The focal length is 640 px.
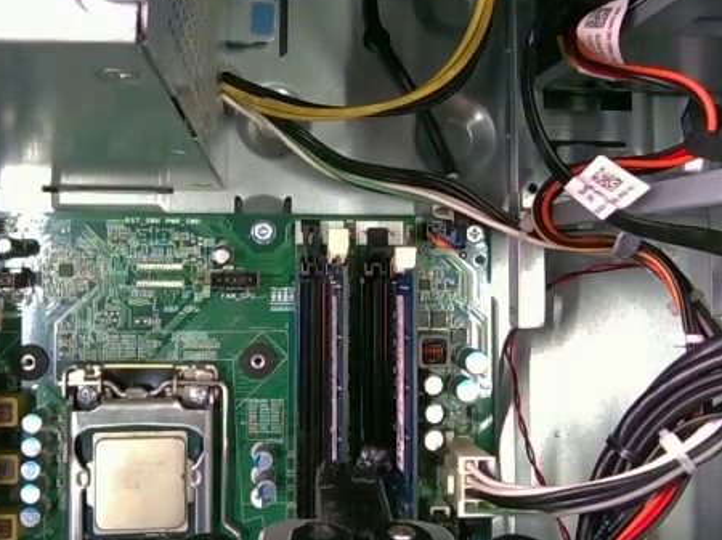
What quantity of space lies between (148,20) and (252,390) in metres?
0.16

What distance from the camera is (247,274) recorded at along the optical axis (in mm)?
208

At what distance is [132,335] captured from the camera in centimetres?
20.7

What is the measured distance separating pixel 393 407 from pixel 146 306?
88mm

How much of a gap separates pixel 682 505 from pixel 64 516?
226 mm

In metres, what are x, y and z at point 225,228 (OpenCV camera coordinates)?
(-0.046, -0.014, 0.212)

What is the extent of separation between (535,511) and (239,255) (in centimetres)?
11.9

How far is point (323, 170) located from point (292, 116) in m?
0.03

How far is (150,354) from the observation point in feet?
0.68

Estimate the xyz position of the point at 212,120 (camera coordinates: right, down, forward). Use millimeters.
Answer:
(-40, -40, 168)

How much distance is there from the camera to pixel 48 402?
202 mm

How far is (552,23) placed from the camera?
0.19 meters

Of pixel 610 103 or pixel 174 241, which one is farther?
pixel 610 103

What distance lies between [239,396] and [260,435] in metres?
0.01

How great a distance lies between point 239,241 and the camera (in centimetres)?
21.3

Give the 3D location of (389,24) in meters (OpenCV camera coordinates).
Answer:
(0.010, -0.090, 0.231)

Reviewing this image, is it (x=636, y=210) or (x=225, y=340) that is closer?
(x=636, y=210)

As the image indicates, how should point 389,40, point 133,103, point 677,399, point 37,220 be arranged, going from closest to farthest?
point 133,103 < point 677,399 < point 37,220 < point 389,40

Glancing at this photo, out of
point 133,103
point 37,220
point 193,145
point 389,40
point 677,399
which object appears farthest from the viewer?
point 389,40

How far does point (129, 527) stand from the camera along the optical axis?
202 millimetres

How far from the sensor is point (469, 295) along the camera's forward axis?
225 mm

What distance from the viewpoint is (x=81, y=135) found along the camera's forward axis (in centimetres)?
12.6

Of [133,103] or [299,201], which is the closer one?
[133,103]
